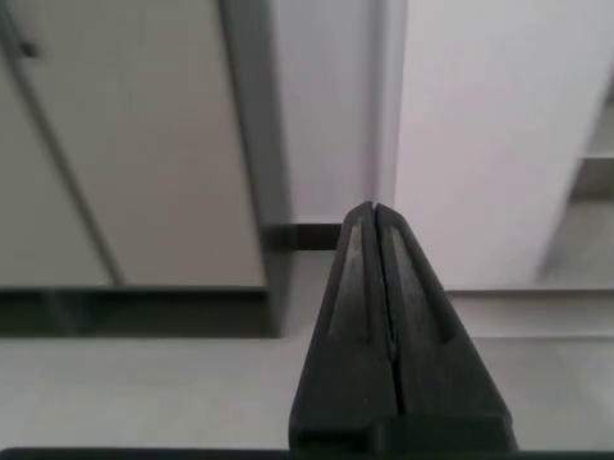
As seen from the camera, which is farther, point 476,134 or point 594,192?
point 594,192

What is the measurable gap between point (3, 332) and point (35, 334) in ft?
0.206

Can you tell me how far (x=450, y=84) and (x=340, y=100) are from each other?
0.306 meters

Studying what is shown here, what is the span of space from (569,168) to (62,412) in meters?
0.850

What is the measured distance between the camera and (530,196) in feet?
1.799

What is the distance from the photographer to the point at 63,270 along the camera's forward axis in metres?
0.686

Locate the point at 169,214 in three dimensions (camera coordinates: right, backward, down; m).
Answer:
(-0.193, -0.605, -0.023)

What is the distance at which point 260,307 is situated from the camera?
0.768m

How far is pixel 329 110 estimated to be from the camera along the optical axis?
76.8cm

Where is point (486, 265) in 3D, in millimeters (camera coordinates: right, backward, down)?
(283, -638, 55)

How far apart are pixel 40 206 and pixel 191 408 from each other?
377 mm

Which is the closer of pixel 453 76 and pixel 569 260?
pixel 453 76

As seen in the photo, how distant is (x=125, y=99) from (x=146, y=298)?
0.426 m

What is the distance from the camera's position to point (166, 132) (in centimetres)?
52.9

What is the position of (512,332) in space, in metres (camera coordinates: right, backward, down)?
(0.380, -0.743, 0.191)

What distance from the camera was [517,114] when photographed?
0.488 m

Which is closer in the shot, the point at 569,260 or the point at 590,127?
the point at 590,127

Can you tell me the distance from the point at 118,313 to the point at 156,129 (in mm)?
425

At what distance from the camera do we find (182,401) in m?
0.692

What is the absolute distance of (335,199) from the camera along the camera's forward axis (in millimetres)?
885

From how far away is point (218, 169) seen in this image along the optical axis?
0.556 meters
